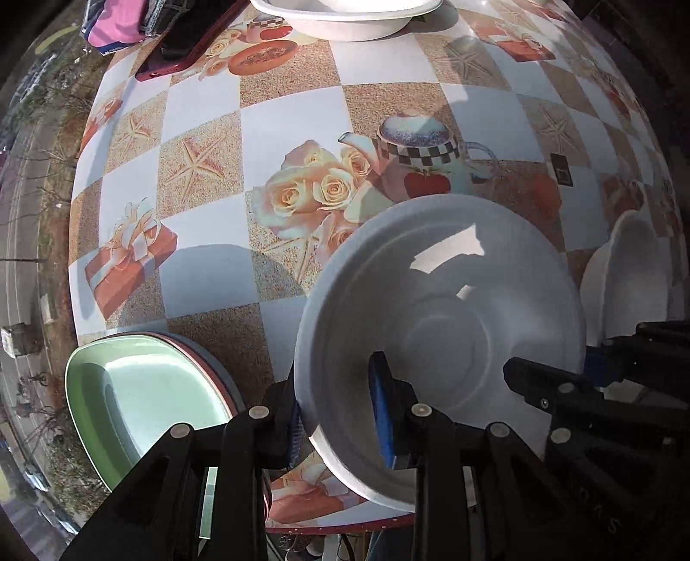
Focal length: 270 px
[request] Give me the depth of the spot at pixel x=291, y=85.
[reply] 14.0 cm
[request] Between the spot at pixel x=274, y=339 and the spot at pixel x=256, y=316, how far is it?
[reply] 1.7 cm
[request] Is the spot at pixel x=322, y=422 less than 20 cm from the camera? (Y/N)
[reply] Y
